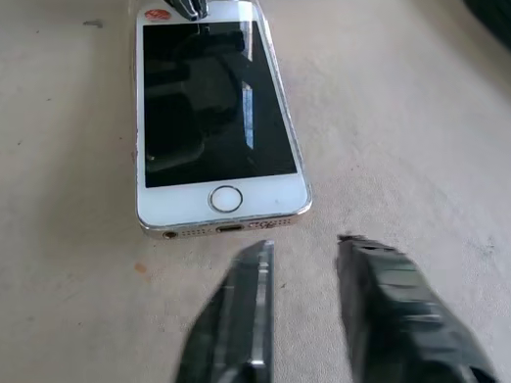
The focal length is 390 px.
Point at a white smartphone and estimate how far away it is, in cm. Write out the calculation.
Pixel: (220, 161)
Edge pixels: (138, 123), (288, 113)
Size in the image = √((288 - 138)² + (123 - 113)²) = 150 px
Physical size ≈ 5.5 cm
Depth = focal length · physical size / size in the image = 390 · 5.5 / 150 = 14.3 cm
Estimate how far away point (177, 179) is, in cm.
12.7
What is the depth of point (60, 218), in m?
0.136
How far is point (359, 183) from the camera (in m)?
0.156
